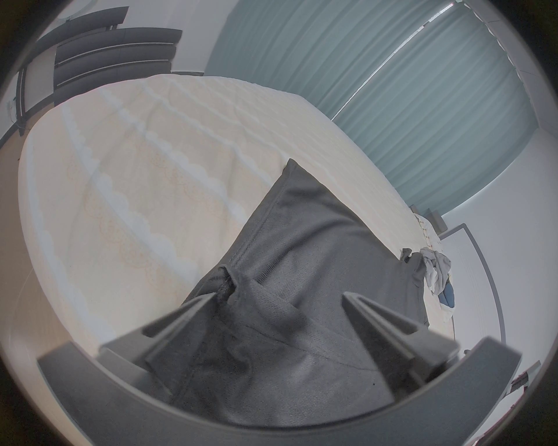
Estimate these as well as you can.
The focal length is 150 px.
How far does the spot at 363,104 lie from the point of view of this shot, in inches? 39.8 in
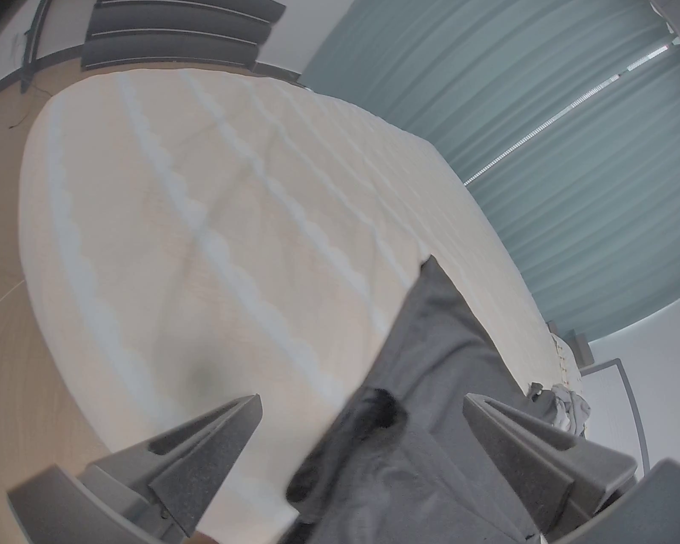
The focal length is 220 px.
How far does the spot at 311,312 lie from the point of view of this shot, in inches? 5.9 in
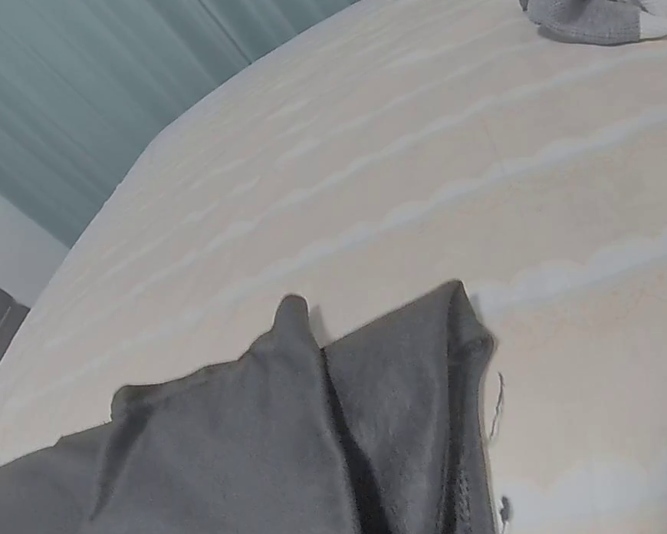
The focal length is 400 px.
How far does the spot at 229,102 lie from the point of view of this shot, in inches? 33.3 in
